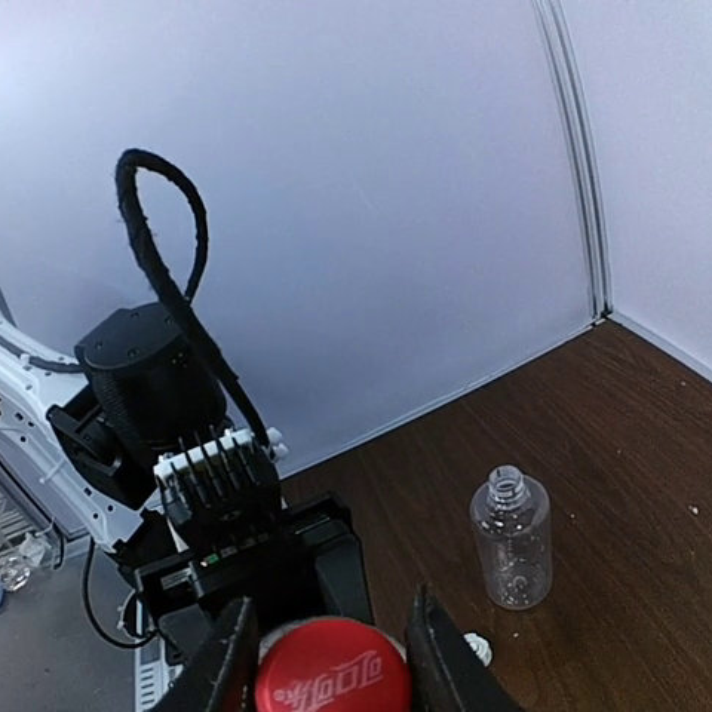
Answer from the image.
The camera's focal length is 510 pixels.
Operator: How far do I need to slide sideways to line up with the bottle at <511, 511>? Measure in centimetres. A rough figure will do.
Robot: Estimate: 14cm right.
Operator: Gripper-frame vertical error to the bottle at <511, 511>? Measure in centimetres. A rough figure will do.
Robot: It's 17cm down in the gripper's frame.
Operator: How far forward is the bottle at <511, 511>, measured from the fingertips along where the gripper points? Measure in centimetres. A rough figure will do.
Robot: Roughly 22cm.
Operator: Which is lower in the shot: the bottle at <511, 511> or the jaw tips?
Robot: The jaw tips are lower in the shot.
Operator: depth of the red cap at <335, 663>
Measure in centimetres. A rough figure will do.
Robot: About 8cm.
